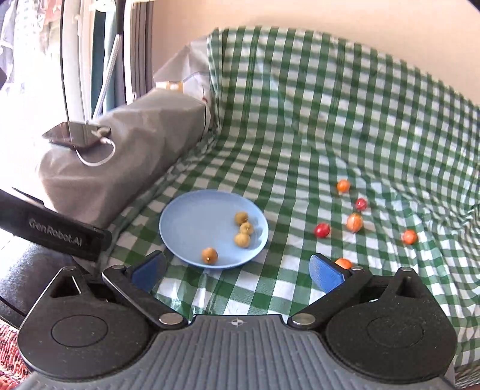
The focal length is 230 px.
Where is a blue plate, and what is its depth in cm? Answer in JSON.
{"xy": [197, 221], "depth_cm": 42.8}
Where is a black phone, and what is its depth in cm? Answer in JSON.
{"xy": [69, 134], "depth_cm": 32.5}
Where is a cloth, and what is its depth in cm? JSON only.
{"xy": [312, 110], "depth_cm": 66.6}
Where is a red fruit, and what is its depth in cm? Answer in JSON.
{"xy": [322, 230], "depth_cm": 43.5}
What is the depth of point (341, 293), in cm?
6.9
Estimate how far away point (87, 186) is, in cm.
29.8
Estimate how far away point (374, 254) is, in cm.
40.9
